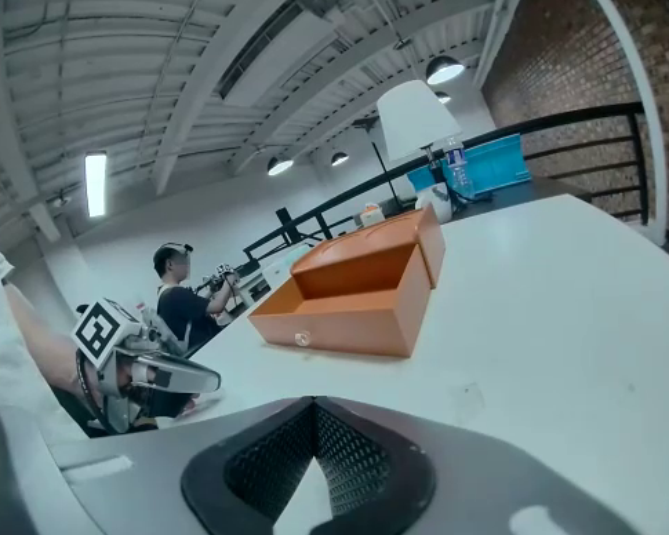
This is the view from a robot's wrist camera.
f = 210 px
what is distance of the surface at 381,286 to the camera
Give it in millimeters. Answer in JSON.
=> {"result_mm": 300}
In this picture, how far from the camera is the surface at 429,131? Give it in millimeters. Answer in JSON.
=> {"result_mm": 496}
Distance of the surface at 246,395 from the lens? Give it in millimeters. Answer in JSON.
=> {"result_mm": 214}
